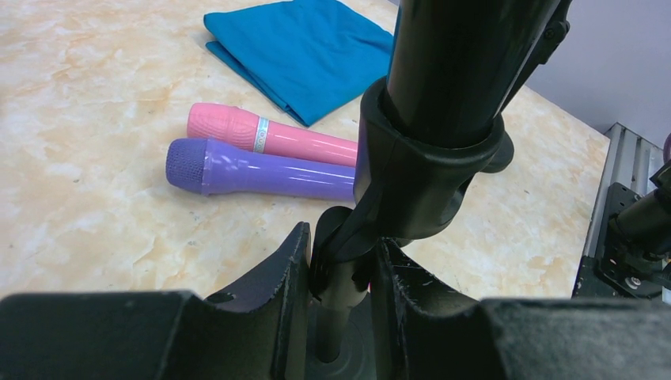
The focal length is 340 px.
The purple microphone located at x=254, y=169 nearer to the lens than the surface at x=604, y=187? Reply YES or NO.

YES.

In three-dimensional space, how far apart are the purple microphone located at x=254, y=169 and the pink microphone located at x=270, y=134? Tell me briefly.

Close to 1.9 inches.

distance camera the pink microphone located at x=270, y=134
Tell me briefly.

Estimated at 12.6 inches.

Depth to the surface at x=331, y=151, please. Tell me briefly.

13.3 inches.

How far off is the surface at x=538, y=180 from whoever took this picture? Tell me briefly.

Close to 17.9 inches.

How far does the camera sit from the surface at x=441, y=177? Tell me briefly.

The surface at x=441, y=177 sits about 3.6 inches away.

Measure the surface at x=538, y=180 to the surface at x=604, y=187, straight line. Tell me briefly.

roughly 4.7 inches

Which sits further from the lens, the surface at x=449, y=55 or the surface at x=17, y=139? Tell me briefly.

The farther one is the surface at x=17, y=139.

